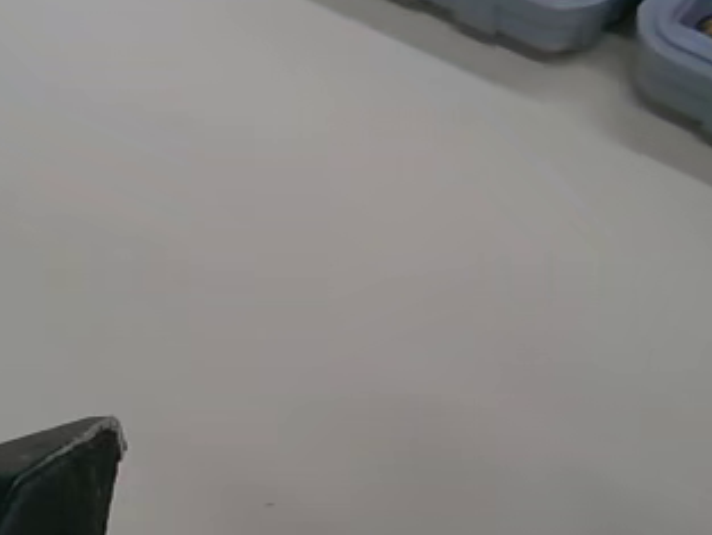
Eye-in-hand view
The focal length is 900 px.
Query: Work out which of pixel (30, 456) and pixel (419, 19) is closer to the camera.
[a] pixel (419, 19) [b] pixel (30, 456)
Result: b
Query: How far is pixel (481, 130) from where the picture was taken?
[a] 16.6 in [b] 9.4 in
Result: b
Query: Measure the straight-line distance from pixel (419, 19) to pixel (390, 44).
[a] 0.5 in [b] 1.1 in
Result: a
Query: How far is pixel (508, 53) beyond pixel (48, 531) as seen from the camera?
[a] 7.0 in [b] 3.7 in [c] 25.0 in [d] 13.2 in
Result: a
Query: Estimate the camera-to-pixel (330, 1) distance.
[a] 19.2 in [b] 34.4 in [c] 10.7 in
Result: c
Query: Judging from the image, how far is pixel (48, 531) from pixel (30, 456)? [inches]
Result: 0.3 in.
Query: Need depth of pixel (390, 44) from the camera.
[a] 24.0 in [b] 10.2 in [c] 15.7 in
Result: b
